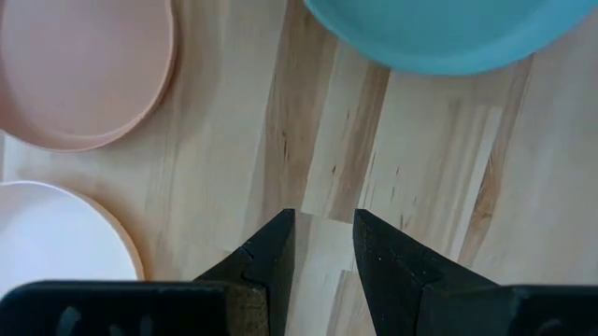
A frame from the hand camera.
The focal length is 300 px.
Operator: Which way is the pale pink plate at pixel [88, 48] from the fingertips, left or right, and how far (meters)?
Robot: Roughly 0.185 meters to the left.
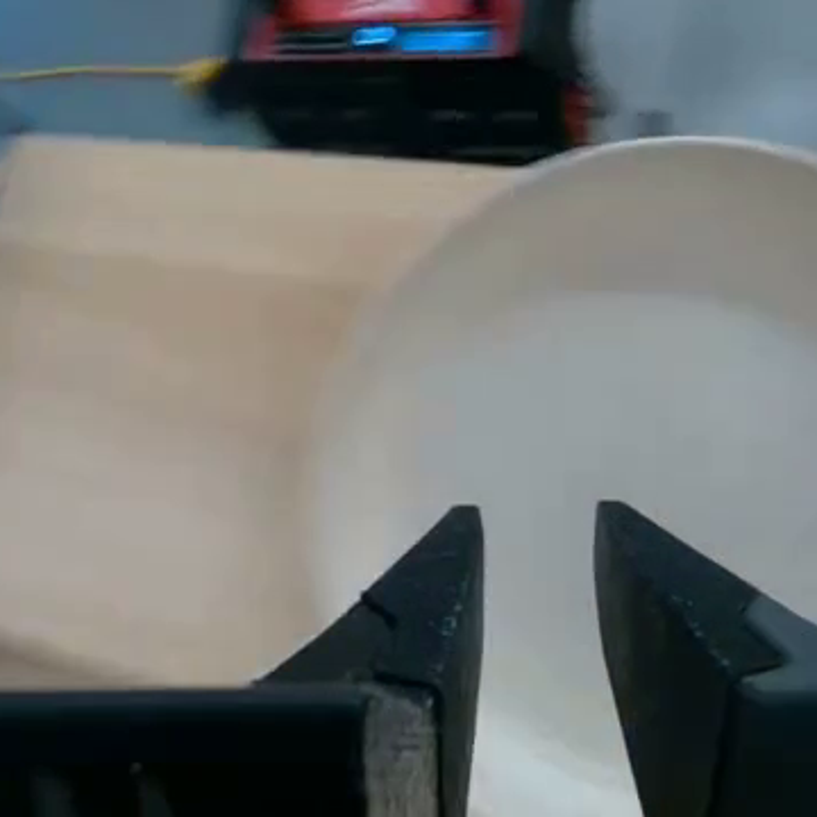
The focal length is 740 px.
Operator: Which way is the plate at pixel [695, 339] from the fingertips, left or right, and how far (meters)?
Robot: Roughly 0.060 meters to the right.
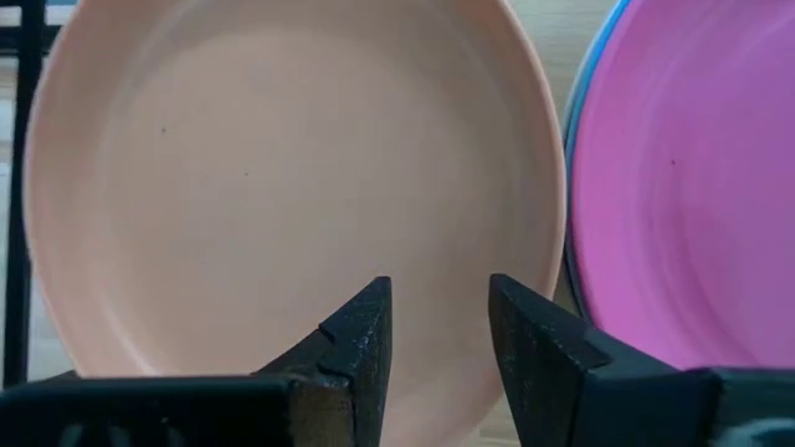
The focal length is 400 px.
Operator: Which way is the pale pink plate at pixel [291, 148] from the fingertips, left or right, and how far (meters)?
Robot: Roughly 0.056 meters to the left.
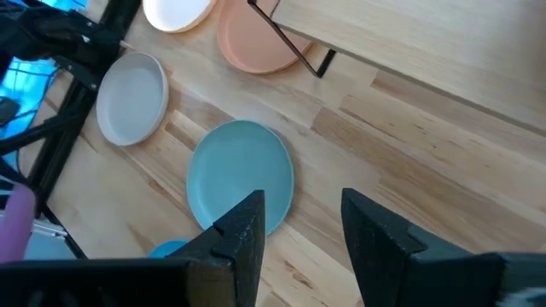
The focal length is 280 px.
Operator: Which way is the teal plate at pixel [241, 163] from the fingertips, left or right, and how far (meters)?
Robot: Roughly 0.068 meters to the left.
